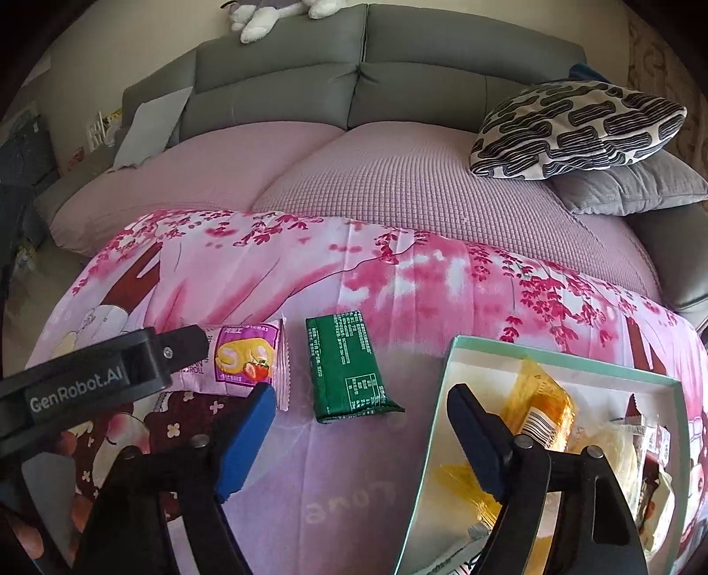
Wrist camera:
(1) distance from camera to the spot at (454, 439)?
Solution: 15 cm
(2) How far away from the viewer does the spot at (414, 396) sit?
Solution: 18 cm
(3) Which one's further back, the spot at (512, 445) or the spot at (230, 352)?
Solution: the spot at (230, 352)
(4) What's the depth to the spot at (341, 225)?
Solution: 30 cm
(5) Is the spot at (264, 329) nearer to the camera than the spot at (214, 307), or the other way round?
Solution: the spot at (264, 329)
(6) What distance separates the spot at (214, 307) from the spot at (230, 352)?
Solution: 8 cm
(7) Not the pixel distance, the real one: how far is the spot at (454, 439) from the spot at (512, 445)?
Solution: 9 cm
